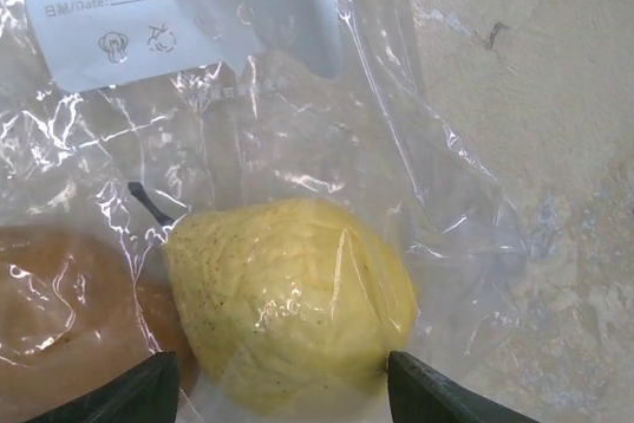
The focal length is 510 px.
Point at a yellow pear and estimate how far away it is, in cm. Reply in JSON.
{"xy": [293, 285], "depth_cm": 13.6}
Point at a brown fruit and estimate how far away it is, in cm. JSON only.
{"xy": [36, 326], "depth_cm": 14.9}
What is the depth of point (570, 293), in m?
0.233
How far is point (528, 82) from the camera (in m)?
0.220
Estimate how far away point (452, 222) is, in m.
0.221
